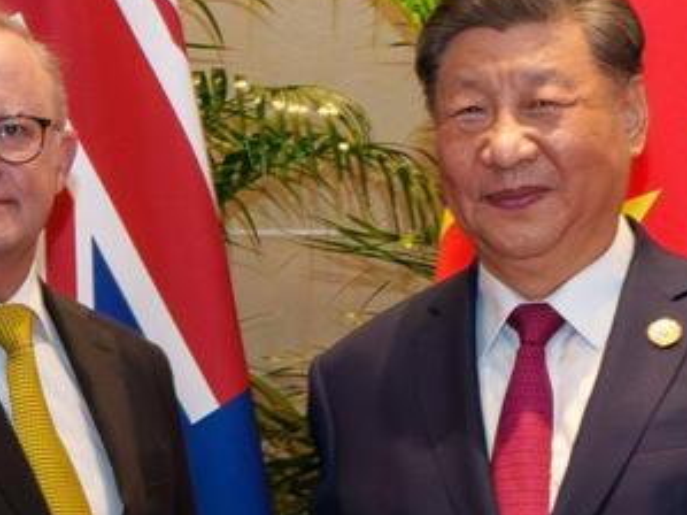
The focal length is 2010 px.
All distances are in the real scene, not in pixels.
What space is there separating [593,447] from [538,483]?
3.5 inches

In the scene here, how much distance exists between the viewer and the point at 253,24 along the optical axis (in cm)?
503

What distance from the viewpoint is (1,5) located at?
2.81m

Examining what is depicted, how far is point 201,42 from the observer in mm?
4923

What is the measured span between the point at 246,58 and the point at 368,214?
0.51 metres

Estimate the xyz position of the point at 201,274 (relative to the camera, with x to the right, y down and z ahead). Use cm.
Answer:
(-22, 3, 313)

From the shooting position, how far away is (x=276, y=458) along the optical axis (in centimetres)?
414

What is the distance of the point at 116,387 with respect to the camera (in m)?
2.48

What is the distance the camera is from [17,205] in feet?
7.89

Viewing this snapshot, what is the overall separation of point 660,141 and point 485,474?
1.06m

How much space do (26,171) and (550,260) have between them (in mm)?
641

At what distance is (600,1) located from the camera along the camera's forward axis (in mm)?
2513

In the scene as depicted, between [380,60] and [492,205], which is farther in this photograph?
[380,60]

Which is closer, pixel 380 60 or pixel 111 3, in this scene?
pixel 111 3

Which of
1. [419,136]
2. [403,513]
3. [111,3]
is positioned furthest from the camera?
[419,136]

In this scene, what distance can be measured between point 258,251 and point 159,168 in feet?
5.96

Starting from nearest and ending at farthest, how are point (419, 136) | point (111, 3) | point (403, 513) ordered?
point (403, 513)
point (111, 3)
point (419, 136)

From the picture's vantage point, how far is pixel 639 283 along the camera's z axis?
7.99 ft

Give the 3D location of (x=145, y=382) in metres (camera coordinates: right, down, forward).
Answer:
(-0.25, 0.16, 2.56)

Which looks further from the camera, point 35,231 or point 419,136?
point 419,136

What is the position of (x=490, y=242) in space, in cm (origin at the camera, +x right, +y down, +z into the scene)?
(18, -2, 247)

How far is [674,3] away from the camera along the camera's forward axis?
10.8 feet

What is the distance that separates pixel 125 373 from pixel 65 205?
0.64 m
